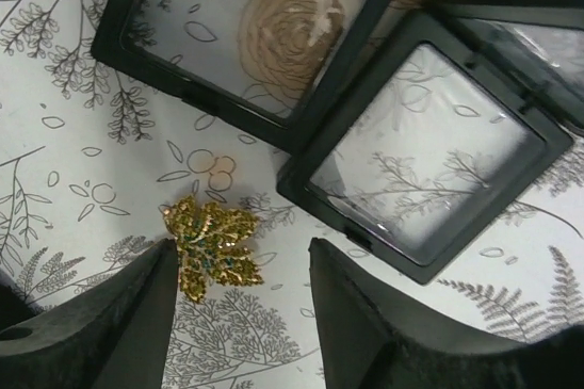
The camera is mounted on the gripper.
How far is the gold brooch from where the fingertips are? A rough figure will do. 2cm
